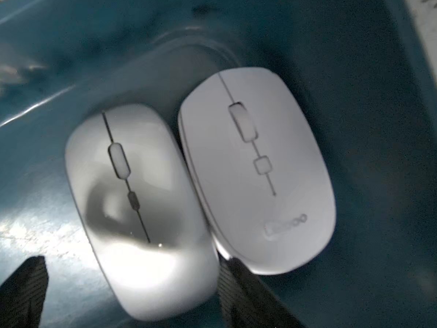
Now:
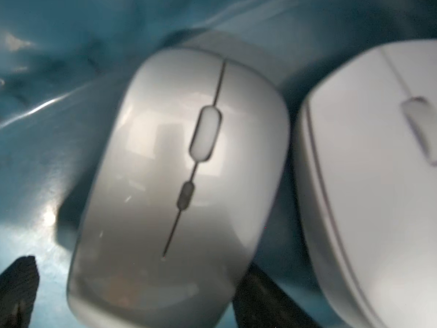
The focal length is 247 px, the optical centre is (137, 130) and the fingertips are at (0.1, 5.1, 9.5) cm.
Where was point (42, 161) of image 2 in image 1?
[7, 164]
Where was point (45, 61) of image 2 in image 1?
[6, 91]
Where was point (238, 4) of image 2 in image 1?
[130, 52]
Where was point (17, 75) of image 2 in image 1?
out of view
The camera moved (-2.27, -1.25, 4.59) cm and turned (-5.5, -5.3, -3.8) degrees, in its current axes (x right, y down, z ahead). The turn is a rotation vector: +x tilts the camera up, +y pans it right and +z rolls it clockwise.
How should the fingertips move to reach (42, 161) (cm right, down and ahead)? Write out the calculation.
In image 1: (7, 164)
Lens distortion: small
Without the rotation = (7, 164) rotated by (5.5, 5.3, 3.8) degrees = (35, 132)
Shift in y = 132 − 161 = -29 px
Pixels from centre = 132 − 130 = 2 px
Depth = (focal length × move down − pixels from centre × move ahead) / shift = (247 × (-1.25) − 2 × 4.59) / (-29) = (-308.75 − 9.18) / (-29) = -317.93 / (-29) = 11.0 cm
Right of the camera = (x − centre x) × depth / focal length = (42 − 137) × 11.0 / 247 = -4.2 cm
Down from the camera = (y − centre y) × depth / focal length = (161 − 130) × 11.0 / 247 = 1.4 cm
From the fingertips = (right, down, depth) − fingertips = (-4.2, 1.4, 11.0) − (0.1, 5.1, 9.5) = (-4.3, -3.7, 1.5) cm
Would closing now pinch that exact spot? no
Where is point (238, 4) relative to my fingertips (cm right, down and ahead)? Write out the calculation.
In image 1: (130, 52)
Lens distortion: small
Without the rotation = (130, 52) rotated by (5.5, 5.3, 3.8) degrees = (159, 25)
Shift in x = 159 − 238 = -79 px
Pixels from centre = 159 − 137 = 22 px
Depth = (focal length × move right − pixels from centre × move ahead) / shift = (247 × (-2.27) − 22 × 4.59) / (-79) = (-560.69 − 100.98) / (-79) = -661.67 / (-79) = 8.4 cm
Right of the camera ≈ 3.4 cm
Down from the camera ≈ -4.0 cm
From the fingertips = (right, down, depth) − fingertips = (3.4, -4.0, 8.4) − (0.1, 5.1, 9.5) = (3.3, -9.1, -1.1) cm
Would closing now pinch that exact spot? no
